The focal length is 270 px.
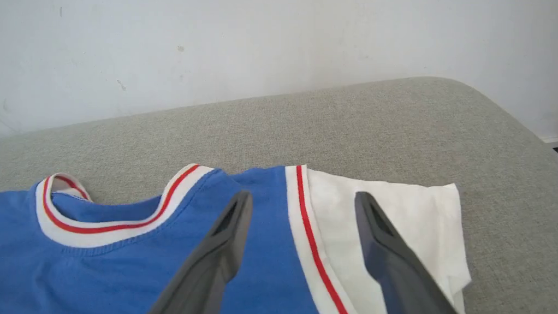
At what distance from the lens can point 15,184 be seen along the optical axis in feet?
0.941

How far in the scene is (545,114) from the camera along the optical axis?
1.836 feet

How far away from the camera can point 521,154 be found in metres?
0.242

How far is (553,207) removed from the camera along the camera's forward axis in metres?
0.193

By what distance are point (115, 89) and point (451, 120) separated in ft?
1.754

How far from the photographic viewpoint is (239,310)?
15.8cm

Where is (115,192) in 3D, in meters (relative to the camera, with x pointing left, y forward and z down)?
(0.148, 0.255, 0.032)

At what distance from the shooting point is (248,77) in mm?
493

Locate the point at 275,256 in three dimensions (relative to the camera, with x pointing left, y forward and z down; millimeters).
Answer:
(2, 178, 66)

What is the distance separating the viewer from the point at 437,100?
1.085 feet

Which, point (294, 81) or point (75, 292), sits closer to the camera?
point (75, 292)

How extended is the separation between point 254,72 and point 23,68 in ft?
1.251

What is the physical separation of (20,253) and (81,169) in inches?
4.15

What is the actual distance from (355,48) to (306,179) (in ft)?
1.102

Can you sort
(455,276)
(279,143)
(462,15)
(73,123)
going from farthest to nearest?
(73,123)
(462,15)
(279,143)
(455,276)

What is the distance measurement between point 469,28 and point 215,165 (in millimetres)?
484

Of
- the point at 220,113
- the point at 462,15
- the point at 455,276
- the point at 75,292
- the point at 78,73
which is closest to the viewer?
the point at 455,276

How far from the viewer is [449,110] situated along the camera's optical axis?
0.309 m

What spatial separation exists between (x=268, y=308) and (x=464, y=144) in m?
0.241

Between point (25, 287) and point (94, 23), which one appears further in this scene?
point (94, 23)

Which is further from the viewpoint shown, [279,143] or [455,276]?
[279,143]

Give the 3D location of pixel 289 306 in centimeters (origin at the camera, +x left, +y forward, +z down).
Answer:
(-0.6, 15.3, 8.6)

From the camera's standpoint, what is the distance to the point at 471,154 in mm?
244
